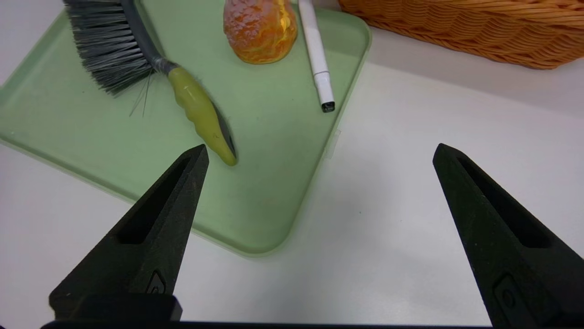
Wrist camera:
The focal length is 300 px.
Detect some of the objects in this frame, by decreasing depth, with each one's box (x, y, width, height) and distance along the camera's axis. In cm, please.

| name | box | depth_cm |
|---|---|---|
| green tray | [0, 0, 371, 256] | 33.4 |
| green handled brush | [63, 0, 174, 166] | 30.4 |
| white marker | [298, 0, 37, 112] | 28.8 |
| brown wicker basket | [339, 0, 245, 69] | 23.0 |

